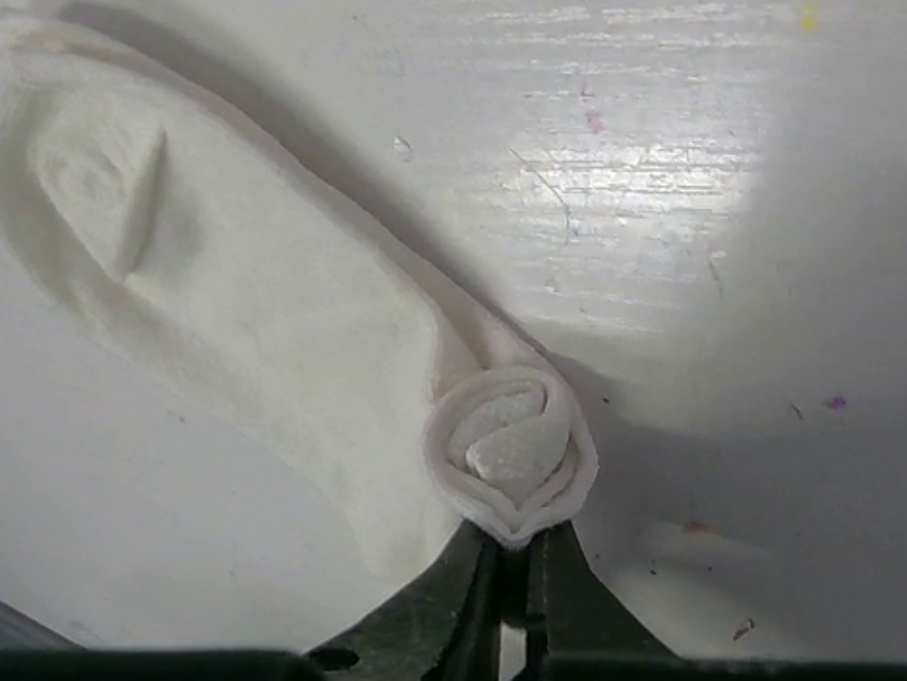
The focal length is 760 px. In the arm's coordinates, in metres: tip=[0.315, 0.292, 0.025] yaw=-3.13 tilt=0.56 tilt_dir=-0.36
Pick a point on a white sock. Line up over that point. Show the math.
White sock: pixel (167, 223)
Where the gripper would land: (555, 479)
Error right in the image ≈ -0.094 m
Error up in the image ≈ 0.039 m
Image right, in the arm's axes = (cos(yaw), sin(yaw)) = (cos(-3.13), sin(-3.13)) = (-1.000, -0.012)
Image up, in the arm's axes = (-sin(yaw), cos(yaw)) = (0.012, -1.000)
Move = error right · image right + error up · image up = -0.094 · (-1.000, -0.012) + 0.039 · (0.012, -1.000) = (0.094, -0.038) m
Target = tip + move = (0.315, 0.292) + (0.094, -0.038) = (0.409, 0.254) m
Distance to move = √(0.094² + (-0.038)²) = 0.101 m
Lined up to begin with (within 0.02 m)? 0.101 ≥ 0.02, so no
